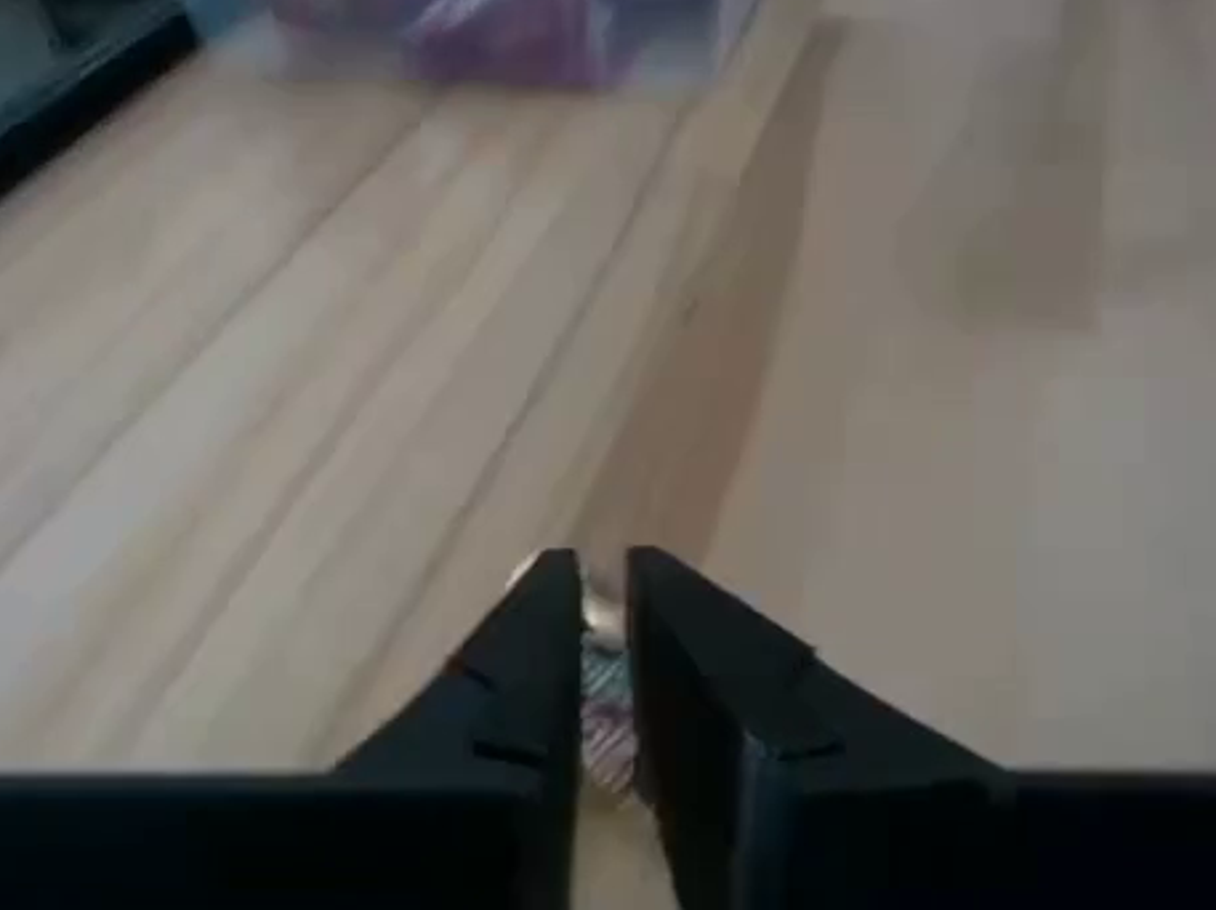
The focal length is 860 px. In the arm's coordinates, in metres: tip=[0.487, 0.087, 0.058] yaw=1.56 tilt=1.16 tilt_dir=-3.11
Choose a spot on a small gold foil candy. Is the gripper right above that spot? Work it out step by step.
Small gold foil candy: pixel (605, 711)
Where the gripper would land: (604, 767)
Error right in the picture ≈ 0.001 m
Error up in the picture ≈ 0.007 m
Picture right, in the arm's axes = (cos(yaw), sin(yaw)) = (cos(1.56), sin(1.56)) = (0.011, 1.000)
Picture up, in the arm's axes = (-sin(yaw), cos(yaw)) = (-1.000, 0.011)
Move = error right · picture right + error up · picture up = 0.001 · (0.011, 1.000) + 0.007 · (-1.000, 0.011) = (-0.007, 0.001) m
Goal = tip + move = (0.487, 0.087) + (-0.007, 0.001) = (0.480, 0.088) m
Length of the move = √((-0.007)² + 0.001²) = 0.007 m
Lined up (within 0.02 m)? 0.007 < 0.02, so yes
